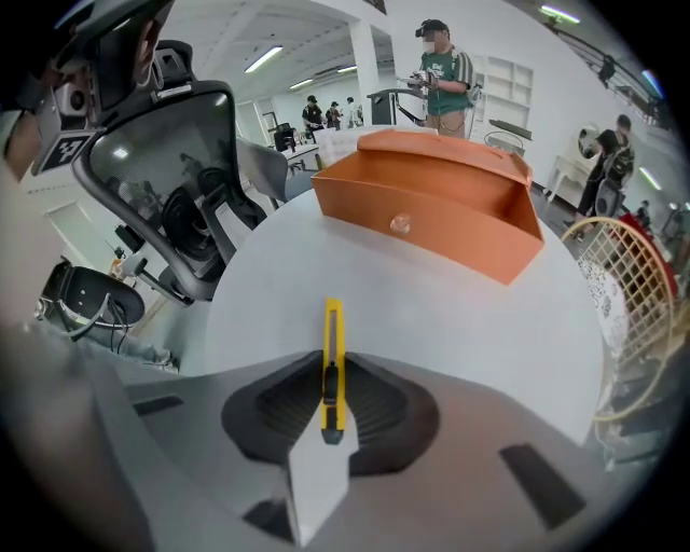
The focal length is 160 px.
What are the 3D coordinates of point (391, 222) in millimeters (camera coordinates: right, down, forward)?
(56, -53, 156)

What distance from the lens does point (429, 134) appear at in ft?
0.727

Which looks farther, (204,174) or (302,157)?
(302,157)

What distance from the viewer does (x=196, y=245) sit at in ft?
1.395

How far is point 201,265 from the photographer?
18.46 inches

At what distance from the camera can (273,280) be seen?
0.549 feet

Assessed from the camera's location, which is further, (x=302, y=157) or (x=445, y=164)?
(x=302, y=157)

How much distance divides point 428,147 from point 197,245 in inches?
25.20

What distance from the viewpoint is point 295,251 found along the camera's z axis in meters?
0.187

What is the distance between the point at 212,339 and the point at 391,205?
22.7 centimetres

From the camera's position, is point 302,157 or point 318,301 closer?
point 318,301

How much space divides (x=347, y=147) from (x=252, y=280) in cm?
113.3

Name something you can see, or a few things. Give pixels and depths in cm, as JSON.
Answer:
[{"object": "box", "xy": [431, 210], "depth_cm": 12.1}]

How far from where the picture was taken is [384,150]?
206mm

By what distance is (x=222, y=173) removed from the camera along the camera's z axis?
0.461 m

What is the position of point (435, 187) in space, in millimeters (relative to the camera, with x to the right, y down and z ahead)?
(150, -134, 209)

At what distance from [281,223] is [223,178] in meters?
0.496

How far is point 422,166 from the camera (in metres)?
0.201
